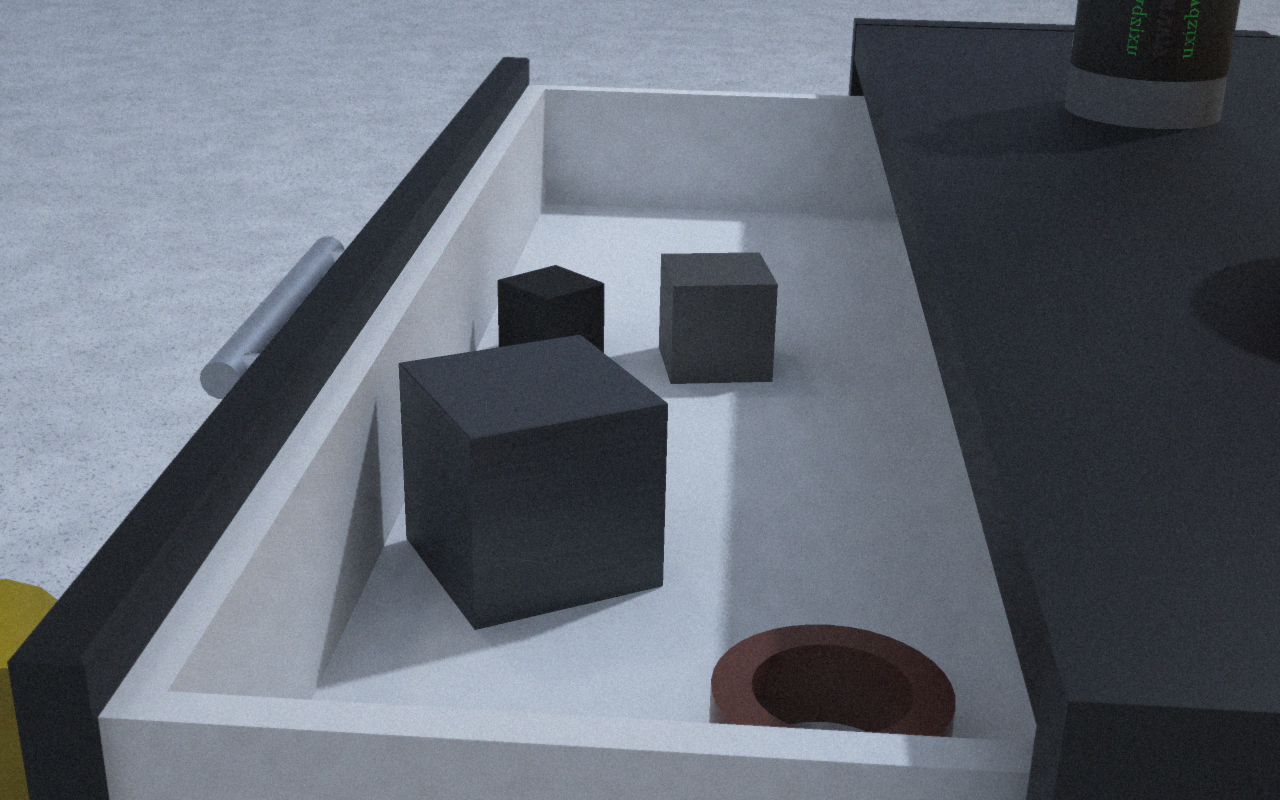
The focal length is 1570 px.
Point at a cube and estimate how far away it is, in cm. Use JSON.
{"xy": [717, 317], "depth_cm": 49.5}
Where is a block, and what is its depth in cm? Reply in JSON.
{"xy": [550, 307], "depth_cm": 50.3}
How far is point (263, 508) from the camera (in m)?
0.307
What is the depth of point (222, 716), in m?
0.242
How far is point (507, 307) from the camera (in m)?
0.517
